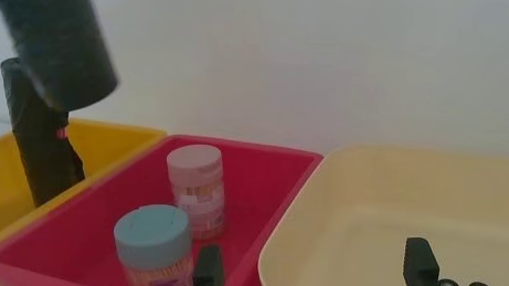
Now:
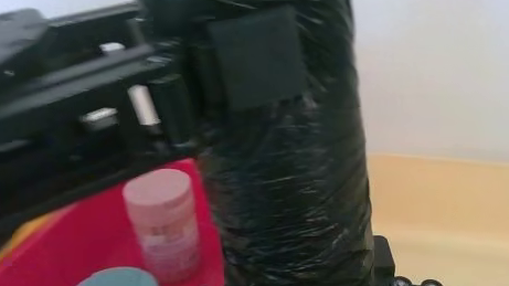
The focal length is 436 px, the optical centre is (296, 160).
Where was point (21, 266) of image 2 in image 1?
[83, 207]
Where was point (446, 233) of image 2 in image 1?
[443, 221]
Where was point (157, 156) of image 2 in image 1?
moved
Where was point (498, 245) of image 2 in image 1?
[490, 234]
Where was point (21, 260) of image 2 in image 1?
[83, 201]
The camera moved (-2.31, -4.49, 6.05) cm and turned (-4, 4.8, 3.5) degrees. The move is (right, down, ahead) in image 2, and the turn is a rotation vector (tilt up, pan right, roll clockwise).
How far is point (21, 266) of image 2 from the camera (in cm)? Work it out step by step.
Match in image 1: (83, 207)
Lens distortion: small
Corrected for the turn = (83, 207) rotated by (4, -4.8, -3.5) degrees = (40, 192)
Parallax in y = 192 − 266 = -74 px
Pixels from centre = 192 − 160 = 32 px
Depth = (focal length × move down − pixels from centre × move ahead) / parallax = (436 × (-4.49) − 32 × 6.05) / (-74) = (-1957.64 − 193.6) / (-74) = -2151.24 / (-74) = 29.1 cm
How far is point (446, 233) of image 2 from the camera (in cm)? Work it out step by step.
Match in image 1: (443, 221)
Lens distortion: small
Corrected for the turn = (443, 221) rotated by (4, -4.8, -3.5) degrees = (405, 181)
Parallax in y = 181 − 233 = -52 px
Pixels from centre = 181 − 160 = 21 px
Depth = (focal length × move down − pixels from centre × move ahead) / parallax = (436 × (-4.49) − 21 × 6.05) / (-52) = (-1957.64 − 127.05) / (-52) = -2084.69 / (-52) = 40.1 cm
